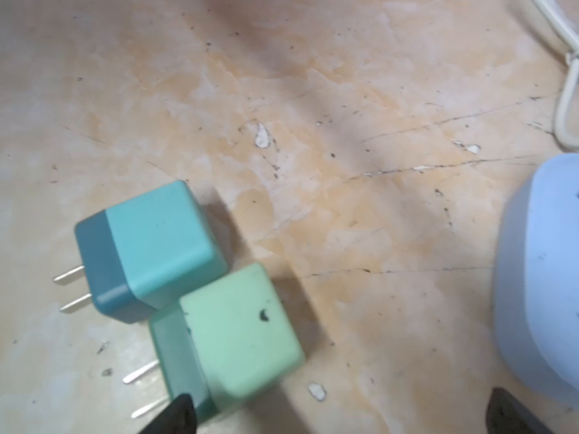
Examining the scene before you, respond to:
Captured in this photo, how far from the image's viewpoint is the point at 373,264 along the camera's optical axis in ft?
0.484

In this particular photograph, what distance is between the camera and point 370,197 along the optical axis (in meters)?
0.163

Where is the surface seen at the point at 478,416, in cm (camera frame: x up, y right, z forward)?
(-7.5, 7.6, 11.5)

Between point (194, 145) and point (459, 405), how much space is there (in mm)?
177

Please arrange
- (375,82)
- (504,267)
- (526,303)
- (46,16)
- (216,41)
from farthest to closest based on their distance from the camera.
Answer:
(46,16) → (216,41) → (375,82) → (504,267) → (526,303)

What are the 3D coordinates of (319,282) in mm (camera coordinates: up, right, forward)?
(-29, 15, 147)

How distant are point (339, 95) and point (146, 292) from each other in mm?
144

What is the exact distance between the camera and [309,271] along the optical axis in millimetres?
150

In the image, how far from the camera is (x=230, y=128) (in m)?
0.193

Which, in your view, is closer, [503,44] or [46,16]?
[503,44]

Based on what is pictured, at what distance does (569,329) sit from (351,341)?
81 mm

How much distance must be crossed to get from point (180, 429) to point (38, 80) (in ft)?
0.730

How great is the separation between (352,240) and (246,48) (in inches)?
5.63

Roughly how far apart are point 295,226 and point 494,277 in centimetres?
9.8

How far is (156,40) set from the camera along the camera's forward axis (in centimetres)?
23.1

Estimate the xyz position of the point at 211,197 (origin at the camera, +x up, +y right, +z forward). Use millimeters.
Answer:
(9, -38, 173)

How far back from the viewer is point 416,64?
0.201 meters

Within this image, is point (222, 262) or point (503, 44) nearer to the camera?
point (222, 262)

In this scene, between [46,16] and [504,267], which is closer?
[504,267]

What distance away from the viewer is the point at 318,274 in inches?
5.85

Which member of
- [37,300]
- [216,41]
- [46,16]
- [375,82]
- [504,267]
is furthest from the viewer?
[46,16]

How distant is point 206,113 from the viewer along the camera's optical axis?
19.9cm

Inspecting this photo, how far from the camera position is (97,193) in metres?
0.182
